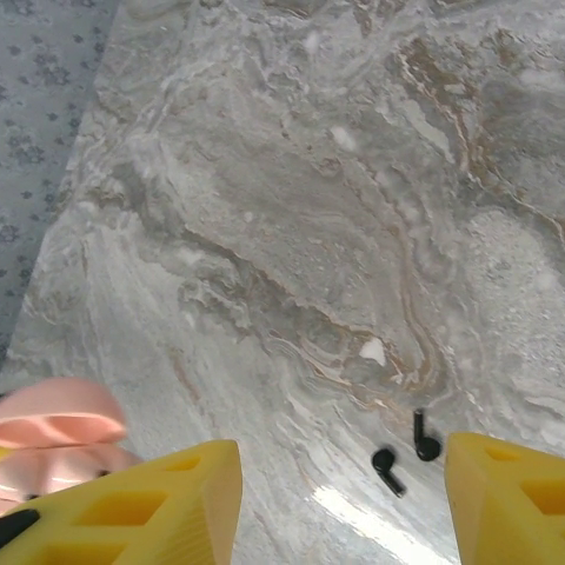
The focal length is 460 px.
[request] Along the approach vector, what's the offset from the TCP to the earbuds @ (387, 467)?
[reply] 16.1 centimeters
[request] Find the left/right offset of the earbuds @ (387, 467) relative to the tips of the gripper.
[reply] right 3.4 centimeters
